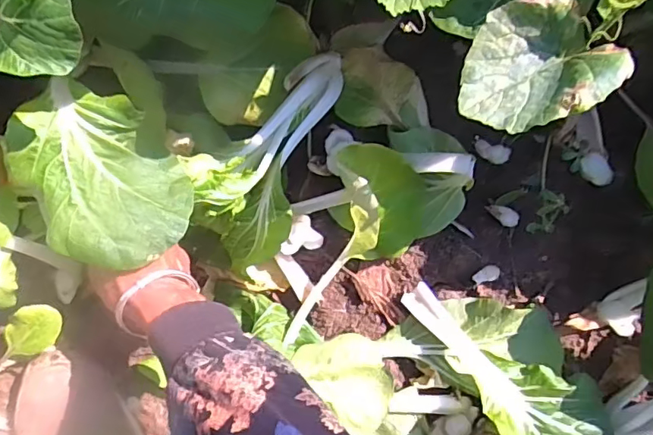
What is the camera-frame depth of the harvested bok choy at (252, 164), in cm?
42.9
